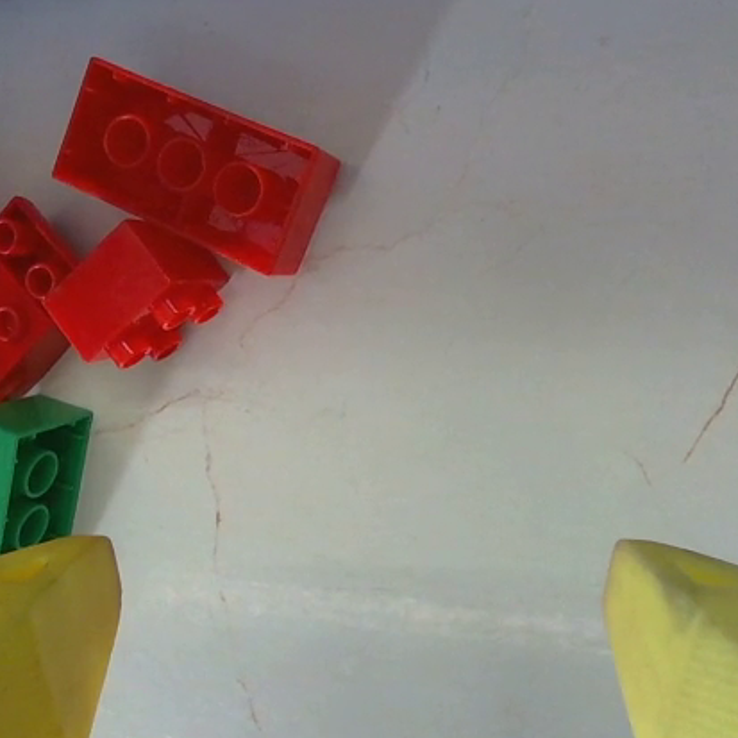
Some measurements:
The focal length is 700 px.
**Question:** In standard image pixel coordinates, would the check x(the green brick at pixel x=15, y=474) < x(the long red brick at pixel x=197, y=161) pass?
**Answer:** yes

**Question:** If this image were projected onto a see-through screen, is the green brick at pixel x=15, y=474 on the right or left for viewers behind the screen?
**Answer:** right

